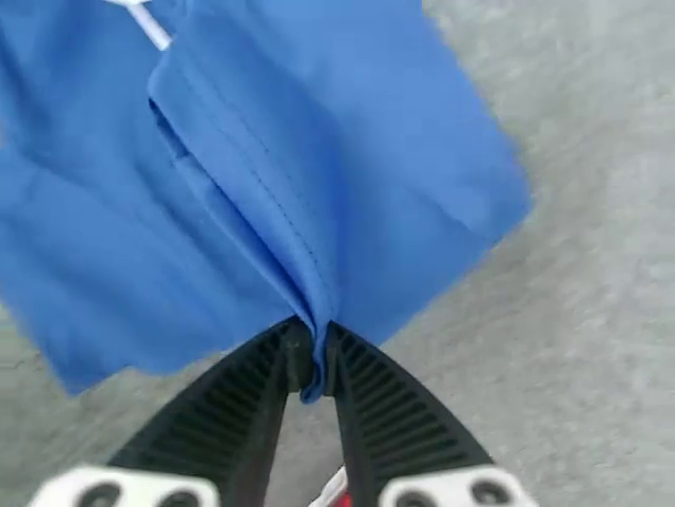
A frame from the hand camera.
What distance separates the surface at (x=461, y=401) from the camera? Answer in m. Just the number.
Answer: 0.304
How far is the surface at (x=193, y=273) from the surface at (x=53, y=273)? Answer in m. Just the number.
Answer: 0.064
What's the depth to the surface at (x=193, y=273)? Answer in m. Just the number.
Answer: 0.228
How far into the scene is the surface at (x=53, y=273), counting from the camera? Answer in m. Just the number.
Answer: 0.223
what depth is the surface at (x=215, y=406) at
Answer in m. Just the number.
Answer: 0.095
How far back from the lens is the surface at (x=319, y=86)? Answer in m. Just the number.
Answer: 0.213
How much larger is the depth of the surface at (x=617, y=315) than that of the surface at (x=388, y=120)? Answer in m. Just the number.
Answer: 0.091
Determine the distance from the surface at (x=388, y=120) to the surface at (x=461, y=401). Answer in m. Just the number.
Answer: 0.184
